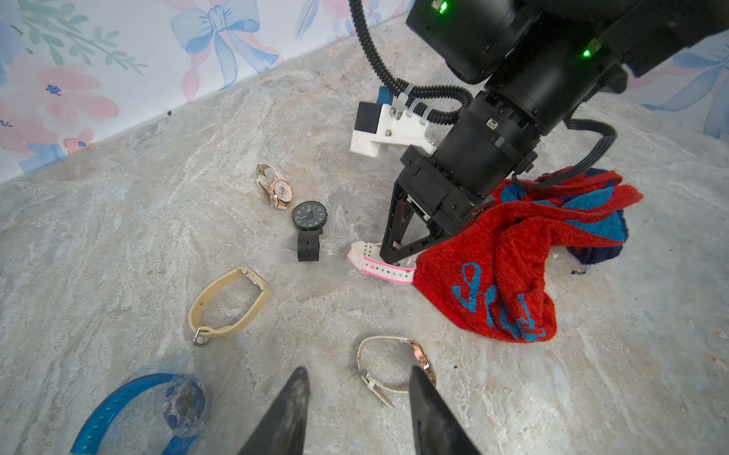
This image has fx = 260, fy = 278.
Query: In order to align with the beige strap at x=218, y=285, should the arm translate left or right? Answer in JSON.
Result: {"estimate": "left"}
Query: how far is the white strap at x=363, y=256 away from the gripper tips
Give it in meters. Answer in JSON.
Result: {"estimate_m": 0.168}
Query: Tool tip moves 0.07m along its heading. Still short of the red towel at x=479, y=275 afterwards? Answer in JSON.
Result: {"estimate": true}
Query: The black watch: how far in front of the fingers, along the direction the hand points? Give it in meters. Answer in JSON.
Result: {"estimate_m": 0.211}
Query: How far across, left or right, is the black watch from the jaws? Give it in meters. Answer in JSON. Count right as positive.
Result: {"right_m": -0.057}
